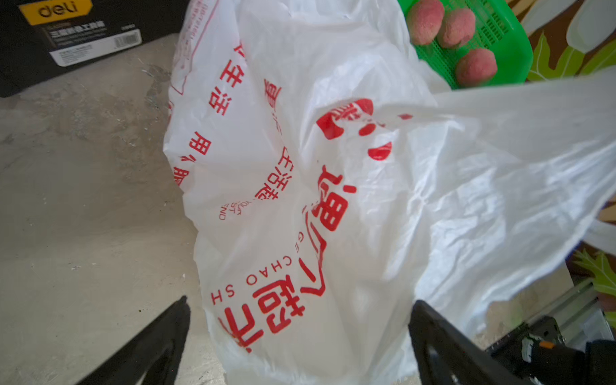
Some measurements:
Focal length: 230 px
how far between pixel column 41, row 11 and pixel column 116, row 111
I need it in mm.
90 mm
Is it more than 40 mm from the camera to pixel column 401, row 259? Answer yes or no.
yes
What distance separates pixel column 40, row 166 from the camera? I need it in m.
0.215 m
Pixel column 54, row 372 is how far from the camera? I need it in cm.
19.3 cm
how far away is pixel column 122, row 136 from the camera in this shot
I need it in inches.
9.7 in
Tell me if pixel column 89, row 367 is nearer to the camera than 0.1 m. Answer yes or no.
no
